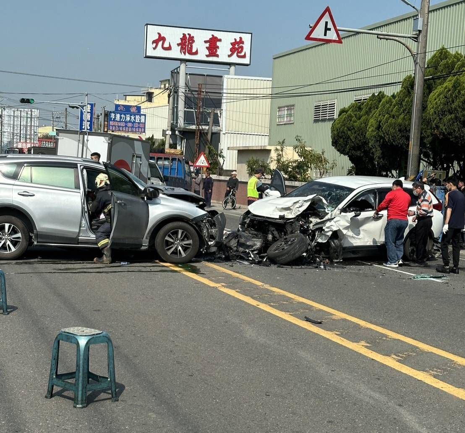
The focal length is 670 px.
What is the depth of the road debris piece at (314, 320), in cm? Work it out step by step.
Opposite edges: (304, 318), (322, 323)
True span ≈ 22.1 cm
Span in the image = sqrt((322 - 304)^2 + (323 - 318)^2) = 19 px
Distance from the camera = focal length * true span / span in the image = 670 * 22.1 / 19 = 779.3 cm
